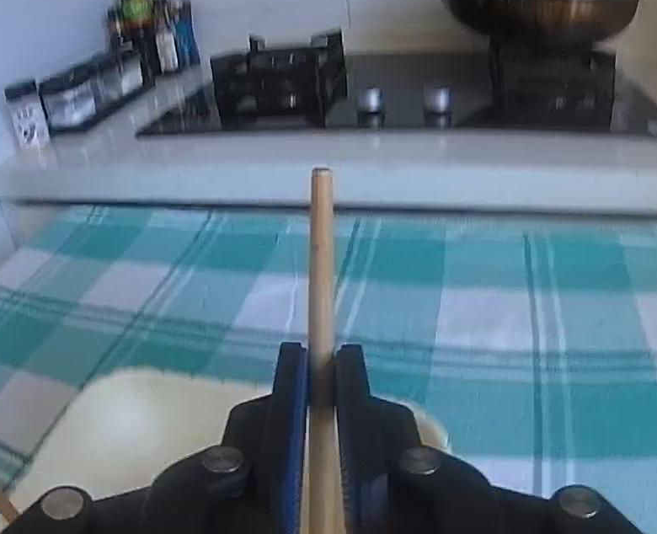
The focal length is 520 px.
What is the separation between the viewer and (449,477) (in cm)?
7.9

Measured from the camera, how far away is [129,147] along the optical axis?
666 mm

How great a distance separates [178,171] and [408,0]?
646mm

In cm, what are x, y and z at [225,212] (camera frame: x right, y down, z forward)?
(-12.1, -6.3, 59.6)

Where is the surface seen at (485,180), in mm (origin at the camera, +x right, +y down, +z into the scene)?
(164, -88, 518)

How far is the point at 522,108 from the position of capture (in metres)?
0.641

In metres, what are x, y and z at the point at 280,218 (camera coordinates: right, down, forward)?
(-0.054, -0.054, 0.574)

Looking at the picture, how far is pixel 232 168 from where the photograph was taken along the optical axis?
22.70 inches

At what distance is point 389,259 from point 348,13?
0.711m

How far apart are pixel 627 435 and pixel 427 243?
10.72 inches

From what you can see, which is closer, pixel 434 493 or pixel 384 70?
pixel 434 493

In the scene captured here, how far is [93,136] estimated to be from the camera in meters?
0.738

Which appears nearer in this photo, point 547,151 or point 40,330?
point 40,330

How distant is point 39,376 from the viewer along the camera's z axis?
0.399 meters

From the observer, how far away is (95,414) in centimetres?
21.0

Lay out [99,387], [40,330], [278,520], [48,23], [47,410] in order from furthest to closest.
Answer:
[48,23], [40,330], [47,410], [99,387], [278,520]

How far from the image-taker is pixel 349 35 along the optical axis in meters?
1.009

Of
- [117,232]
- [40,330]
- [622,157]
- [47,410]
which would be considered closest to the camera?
[47,410]

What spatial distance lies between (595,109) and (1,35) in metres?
0.914

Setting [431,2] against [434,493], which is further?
[431,2]

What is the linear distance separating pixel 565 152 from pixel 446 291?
22.7 centimetres

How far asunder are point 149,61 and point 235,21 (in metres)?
0.218

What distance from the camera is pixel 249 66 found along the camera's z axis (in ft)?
2.561
